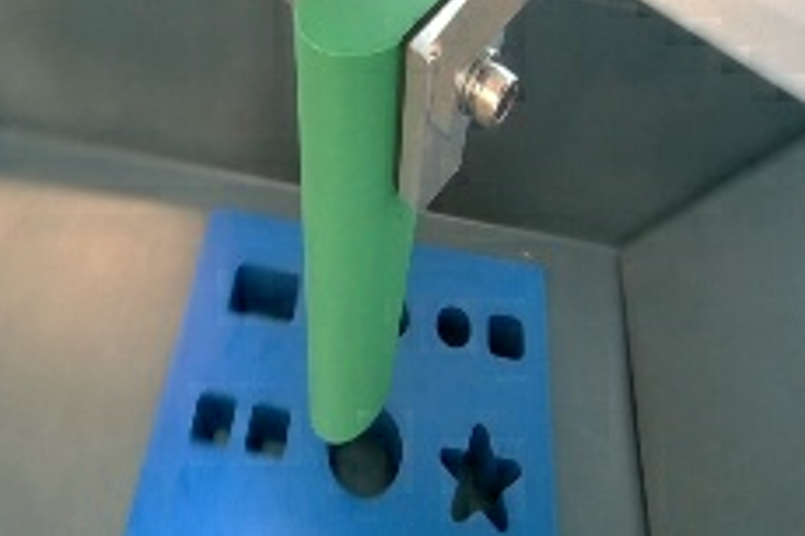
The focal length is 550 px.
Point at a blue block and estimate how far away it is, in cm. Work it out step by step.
Location: (446, 509)
Edge pixels: (148, 451), (551, 451)
Size in pixels = 551 - 148 = 403 px
Physical size ≈ 22.9 cm
Distance = focal length · physical size / size in pixels = 550 · 22.9 / 403 = 31.3 cm
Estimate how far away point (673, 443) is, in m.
0.345
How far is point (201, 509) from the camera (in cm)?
29.5
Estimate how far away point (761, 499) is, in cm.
29.9
